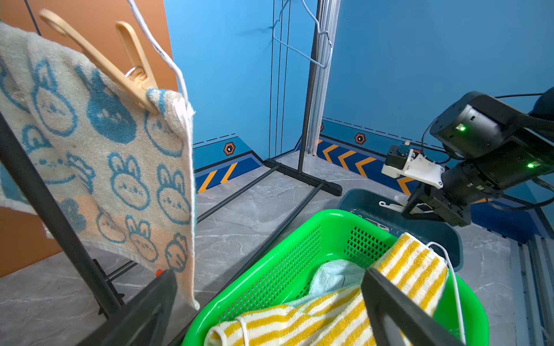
Operator: To find the cloth at (110,154) in a copy of this photo rotated 180 degrees, should you look on the left or right?
Robot: right
Operator: To reach the cloth at (110,154) from the image centre, should the gripper move away from or towards the image's left edge?
Robot: towards
